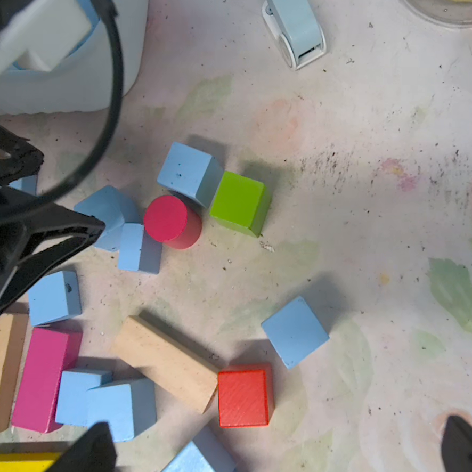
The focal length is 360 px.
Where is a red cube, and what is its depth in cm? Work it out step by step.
Pixel: (245, 382)
Edge pixels: (218, 397), (272, 394)
Span in the image = sqrt((272 - 218)^2 + (397 - 394)^2) = 54 px
Actual span: about 3.2 cm
Distance = focal length * actual span / span in the image = 360 * 3.2 / 54 = 21.3 cm
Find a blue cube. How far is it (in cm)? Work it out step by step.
Pixel: (294, 331)
Edge pixels: (274, 347), (316, 317)
Span in the image = sqrt((316 - 274)^2 + (347 - 317)^2) = 52 px
Actual span: about 3.0 cm
Distance = focal length * actual span / span in the image = 360 * 3.0 / 52 = 20.8 cm
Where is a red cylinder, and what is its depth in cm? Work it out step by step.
Pixel: (170, 220)
Edge pixels: (164, 243), (182, 201)
Span in the image = sqrt((182 - 164)^2 + (243 - 201)^2) = 46 px
Actual span: about 2.9 cm
Distance = focal length * actual span / span in the image = 360 * 2.9 / 46 = 22.7 cm
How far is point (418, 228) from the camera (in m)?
0.25
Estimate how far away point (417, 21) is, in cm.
27.7
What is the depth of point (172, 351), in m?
0.24
